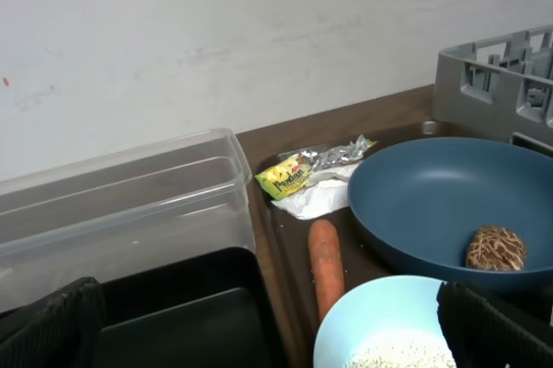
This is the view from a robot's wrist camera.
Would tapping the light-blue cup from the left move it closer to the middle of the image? no
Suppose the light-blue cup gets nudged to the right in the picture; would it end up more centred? no
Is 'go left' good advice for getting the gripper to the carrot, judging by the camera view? no
